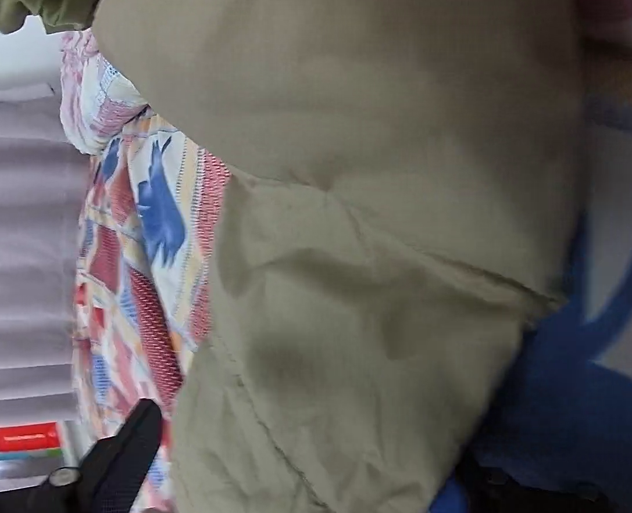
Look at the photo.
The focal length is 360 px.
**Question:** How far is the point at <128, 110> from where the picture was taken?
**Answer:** 31.2 cm

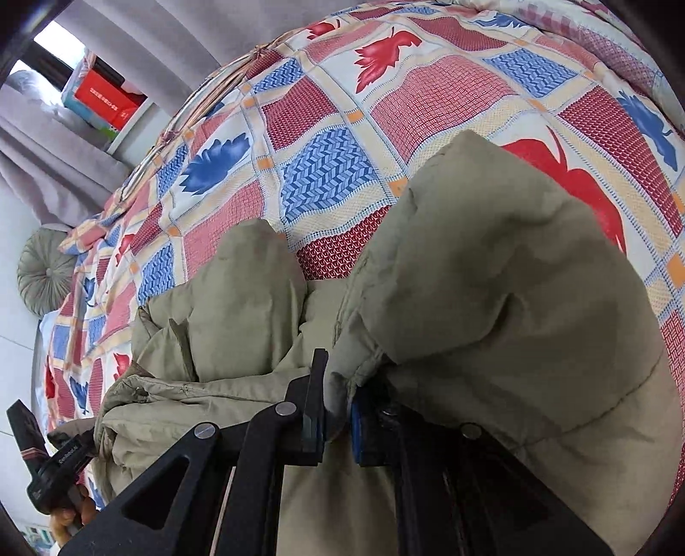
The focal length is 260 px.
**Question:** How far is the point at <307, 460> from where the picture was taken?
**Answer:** 6.5 cm

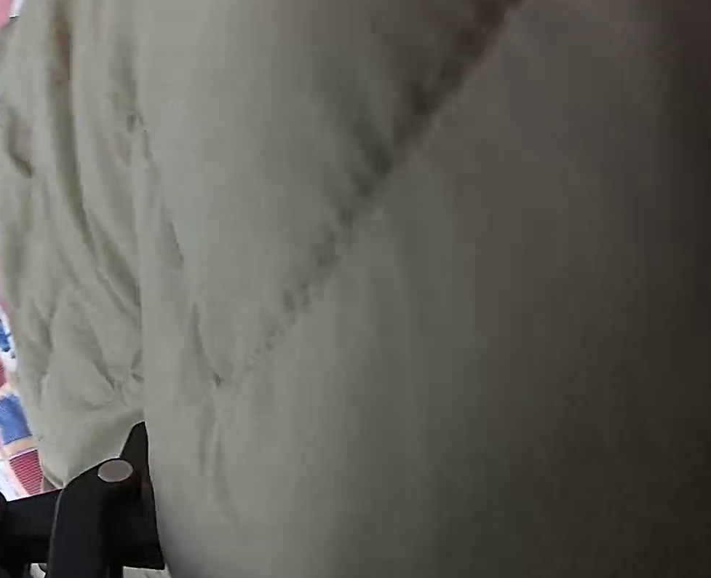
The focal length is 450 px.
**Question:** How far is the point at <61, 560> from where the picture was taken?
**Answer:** 4.8 cm

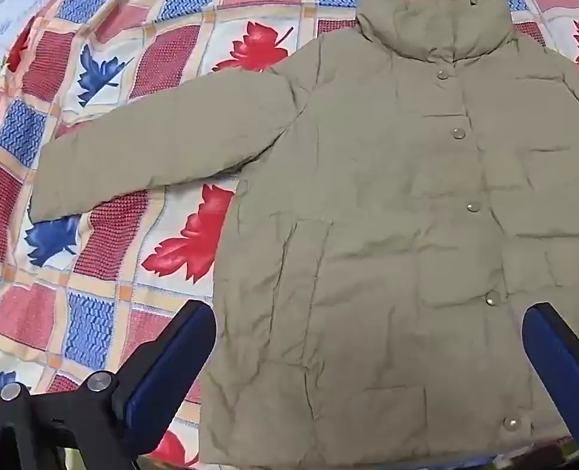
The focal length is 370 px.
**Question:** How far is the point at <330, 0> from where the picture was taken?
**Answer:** 53.3 cm

